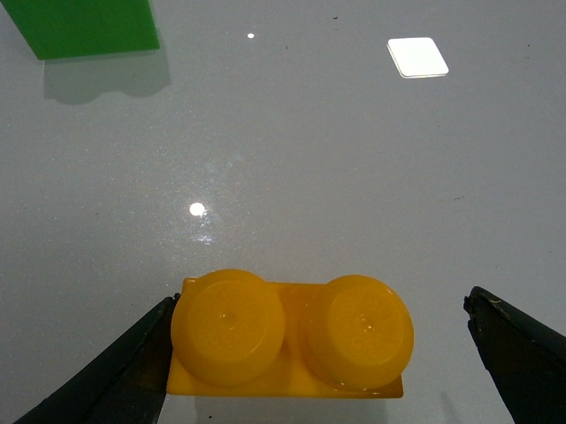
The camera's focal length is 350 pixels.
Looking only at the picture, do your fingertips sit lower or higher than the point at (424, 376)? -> higher
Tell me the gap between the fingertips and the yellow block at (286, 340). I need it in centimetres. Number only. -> 1.9
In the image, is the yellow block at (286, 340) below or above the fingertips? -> below
